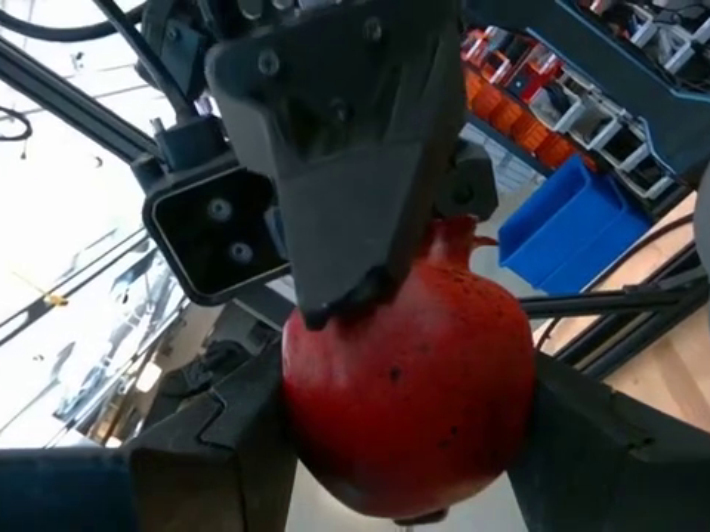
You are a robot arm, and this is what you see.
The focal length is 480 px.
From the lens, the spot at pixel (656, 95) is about 43.7cm away.
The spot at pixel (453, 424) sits 7.2cm from the camera.
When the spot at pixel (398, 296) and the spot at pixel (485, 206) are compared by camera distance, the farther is the spot at pixel (485, 206).
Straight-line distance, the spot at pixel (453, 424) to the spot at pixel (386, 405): 1.1cm.
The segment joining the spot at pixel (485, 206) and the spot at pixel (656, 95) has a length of 39.2cm.
